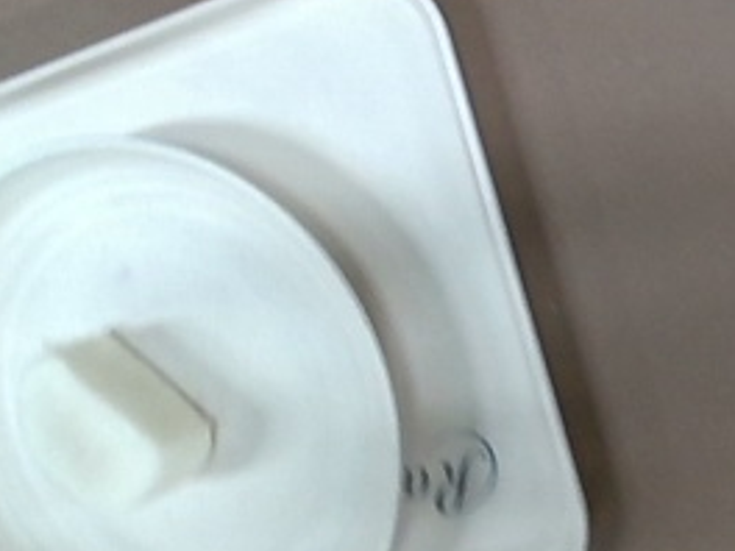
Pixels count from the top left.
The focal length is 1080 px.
1. Going by the photo, to move the tray near 466,204 to where the bun is, would you go right or left?
Left
2. Would the bun be narrow enough to fit between fingers spread 0.15 m apart? Write 1 for yes and 0 for no.
1
3. When the tray near 466,204 is moved to the bun, is the motion up or down in the image?
Down
